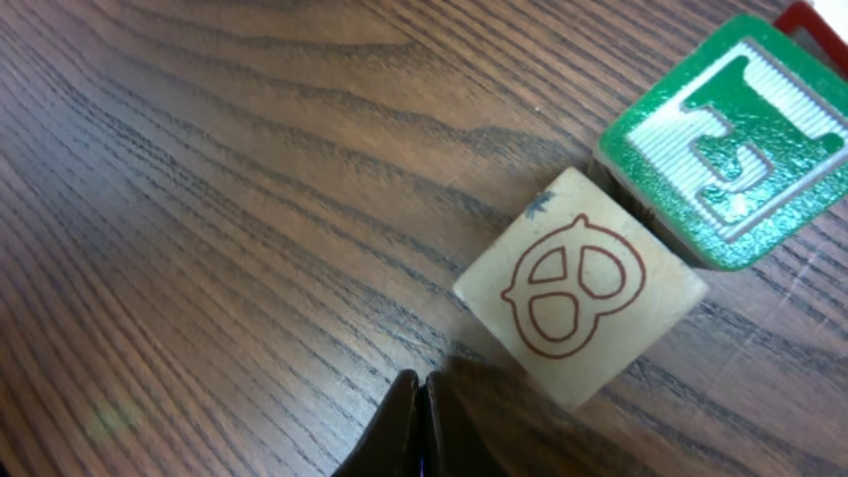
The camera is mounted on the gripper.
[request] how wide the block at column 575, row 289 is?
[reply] 2.9 cm
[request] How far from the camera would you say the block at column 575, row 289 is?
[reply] 7.0 cm
